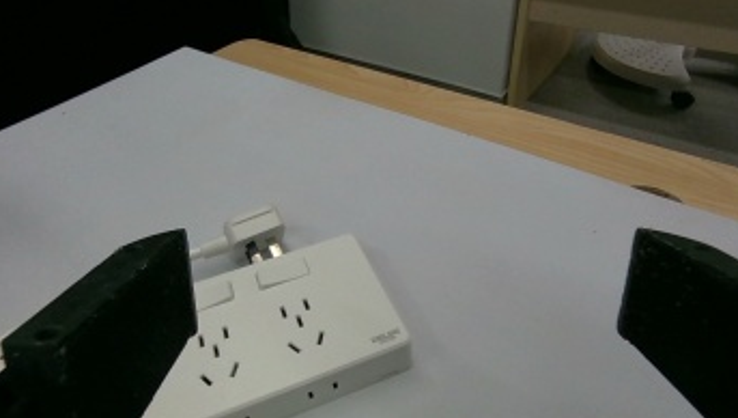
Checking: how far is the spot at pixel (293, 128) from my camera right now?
about 43.0cm
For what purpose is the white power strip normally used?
It is normally used to supply electricity from one outlet to several devices.
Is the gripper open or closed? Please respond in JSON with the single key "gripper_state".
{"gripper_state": "open"}
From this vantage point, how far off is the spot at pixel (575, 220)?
about 32.0cm
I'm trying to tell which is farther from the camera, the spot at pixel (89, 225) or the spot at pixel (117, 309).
the spot at pixel (89, 225)
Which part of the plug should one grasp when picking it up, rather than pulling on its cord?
Its solid body.
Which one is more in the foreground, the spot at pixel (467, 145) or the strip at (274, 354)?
the strip at (274, 354)
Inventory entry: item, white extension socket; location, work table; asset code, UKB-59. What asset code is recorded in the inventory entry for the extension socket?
UKB-59
